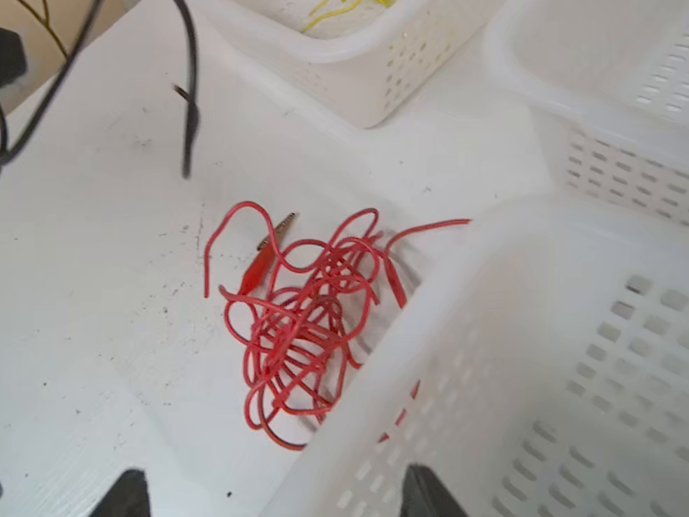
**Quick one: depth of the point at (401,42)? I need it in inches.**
Depth: 11.2 in.

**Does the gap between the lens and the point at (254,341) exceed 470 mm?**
no

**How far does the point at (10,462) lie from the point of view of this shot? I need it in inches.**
Somewhere near 11.2 in.

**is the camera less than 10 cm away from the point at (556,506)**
no

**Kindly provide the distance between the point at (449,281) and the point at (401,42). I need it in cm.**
Roughly 17.1 cm in a straight line.

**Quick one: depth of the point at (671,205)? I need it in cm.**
The point at (671,205) sits about 23.0 cm away.

